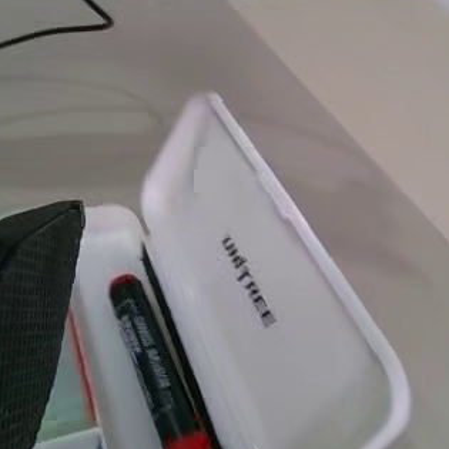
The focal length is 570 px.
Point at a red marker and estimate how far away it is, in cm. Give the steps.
Position in the image: (187, 448)
Edges: (147, 402), (185, 389)
Apparent span = sqrt((185 - 147)^2 + (402 - 389)^2) = 40 px
Real span ≈ 1.7 cm
Distance from the camera = focal length * real span / apparent span = 570 * 1.7 / 40 = 24.2 cm
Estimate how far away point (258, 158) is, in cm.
26.3
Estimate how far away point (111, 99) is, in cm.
47.1
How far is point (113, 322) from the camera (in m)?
0.286
